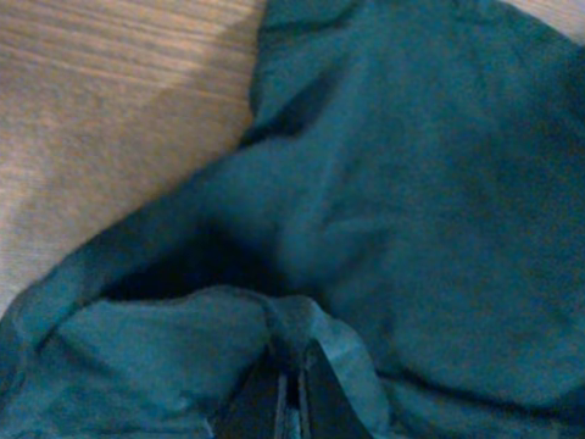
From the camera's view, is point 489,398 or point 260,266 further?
point 489,398

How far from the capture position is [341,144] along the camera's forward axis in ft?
0.60

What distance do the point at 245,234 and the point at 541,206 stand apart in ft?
0.55

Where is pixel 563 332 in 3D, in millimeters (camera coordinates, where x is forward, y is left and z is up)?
(222, -155, -64)

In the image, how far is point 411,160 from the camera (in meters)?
0.20

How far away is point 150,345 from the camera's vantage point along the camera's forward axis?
152 mm

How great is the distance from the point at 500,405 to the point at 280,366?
0.642ft

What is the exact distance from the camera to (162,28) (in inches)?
6.91

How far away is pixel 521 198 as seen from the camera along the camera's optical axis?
21.6 centimetres

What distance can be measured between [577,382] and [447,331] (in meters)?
0.09

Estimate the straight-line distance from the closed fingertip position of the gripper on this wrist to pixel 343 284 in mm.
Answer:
102

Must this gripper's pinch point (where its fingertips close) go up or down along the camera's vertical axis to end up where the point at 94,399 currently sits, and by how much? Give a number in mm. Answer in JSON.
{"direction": "down", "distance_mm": 37}

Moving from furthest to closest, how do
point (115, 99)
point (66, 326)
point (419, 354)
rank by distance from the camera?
point (419, 354), point (115, 99), point (66, 326)

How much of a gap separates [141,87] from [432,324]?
0.18 meters

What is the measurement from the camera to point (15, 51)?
163mm

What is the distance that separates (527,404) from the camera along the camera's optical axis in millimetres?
220

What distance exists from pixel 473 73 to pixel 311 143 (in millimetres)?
104

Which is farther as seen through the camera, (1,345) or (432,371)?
(432,371)

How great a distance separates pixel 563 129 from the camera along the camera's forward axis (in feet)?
0.72

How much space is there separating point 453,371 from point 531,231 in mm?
89

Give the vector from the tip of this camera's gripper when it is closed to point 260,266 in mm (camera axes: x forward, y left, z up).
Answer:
(86, 15, 12)

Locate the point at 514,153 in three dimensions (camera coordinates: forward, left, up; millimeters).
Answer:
(215, -122, 37)

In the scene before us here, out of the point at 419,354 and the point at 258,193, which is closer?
the point at 258,193

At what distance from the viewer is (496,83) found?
21.0cm

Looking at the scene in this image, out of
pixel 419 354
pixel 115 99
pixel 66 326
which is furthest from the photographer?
pixel 419 354

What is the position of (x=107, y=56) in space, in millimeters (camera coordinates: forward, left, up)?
(171, 80, 70)

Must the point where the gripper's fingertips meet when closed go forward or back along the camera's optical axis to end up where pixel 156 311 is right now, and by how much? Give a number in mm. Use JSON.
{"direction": "forward", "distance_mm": 53}
